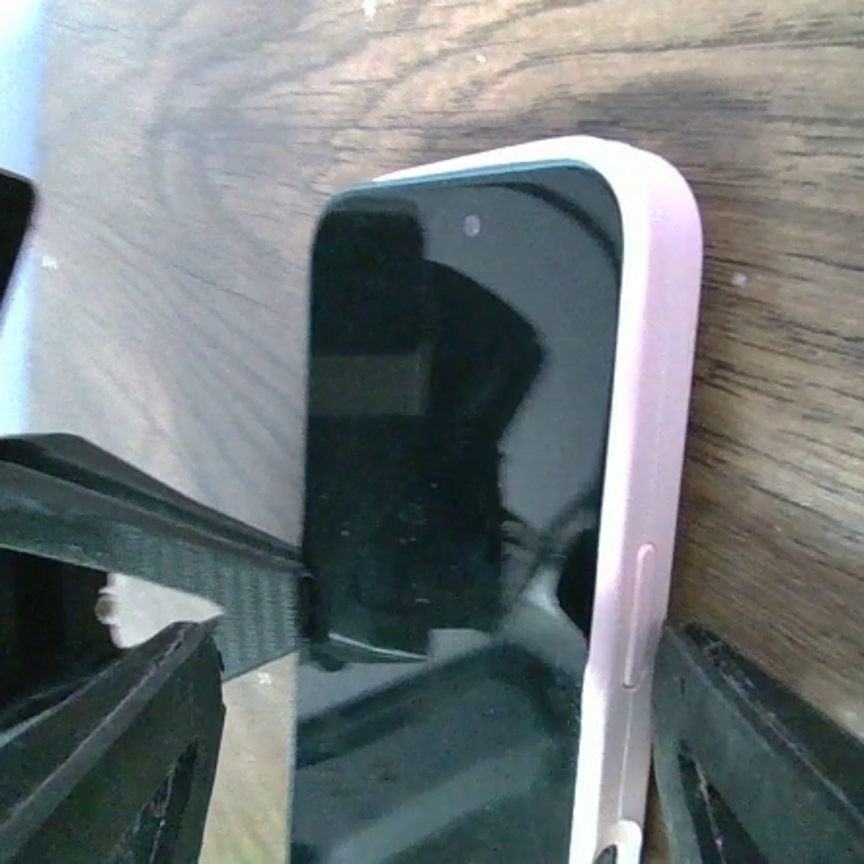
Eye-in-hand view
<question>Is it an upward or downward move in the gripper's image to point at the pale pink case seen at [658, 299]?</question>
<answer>Up.</answer>
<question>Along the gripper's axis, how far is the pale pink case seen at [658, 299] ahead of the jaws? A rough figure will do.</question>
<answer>11 mm.</answer>
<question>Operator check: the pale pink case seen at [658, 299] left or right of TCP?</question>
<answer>Right.</answer>
